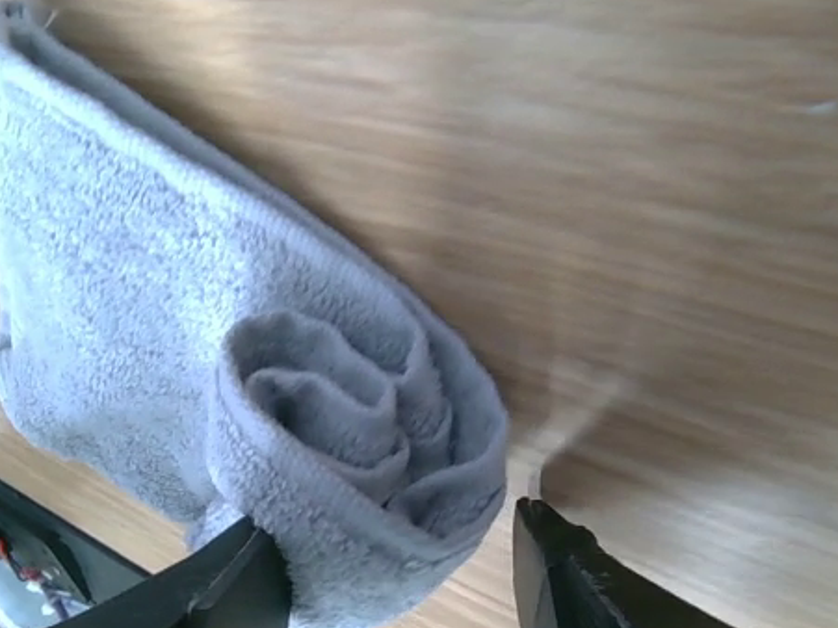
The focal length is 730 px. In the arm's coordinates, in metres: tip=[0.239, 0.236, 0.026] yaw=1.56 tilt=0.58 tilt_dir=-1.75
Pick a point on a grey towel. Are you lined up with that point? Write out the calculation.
Grey towel: pixel (199, 344)
Going straight down, the gripper lands at: (405, 504)
Gap right in the picture ≈ -0.055 m
Gap up in the picture ≈ 0.016 m
Picture right, in the arm's axes = (cos(yaw), sin(yaw)) = (cos(1.56), sin(1.56)) = (0.011, 1.000)
Picture up, in the arm's axes = (-sin(yaw), cos(yaw)) = (-1.000, 0.011)
Move = gap right × picture right + gap up × picture up = -0.055 × (0.011, 1.000) + 0.016 × (-1.000, 0.011) = (-0.017, -0.055) m
Target = tip + move = (0.239, 0.236) + (-0.017, -0.055) = (0.222, 0.181) m
Length of the move = √((-0.017)² + (-0.055)²) = 0.058 m
Lined up (within 0.02 m)? 0.058 ≥ 0.02, so no
